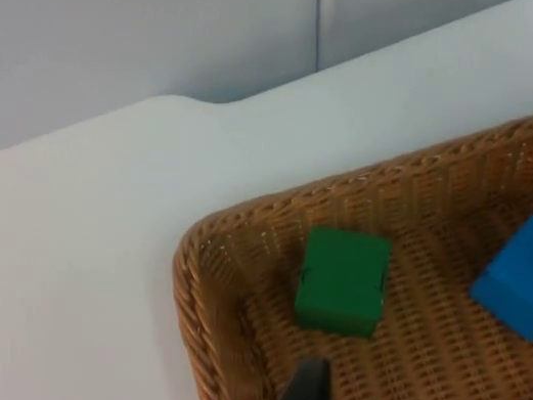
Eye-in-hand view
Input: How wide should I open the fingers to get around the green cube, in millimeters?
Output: 48 mm
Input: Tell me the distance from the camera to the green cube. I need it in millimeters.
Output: 355 mm
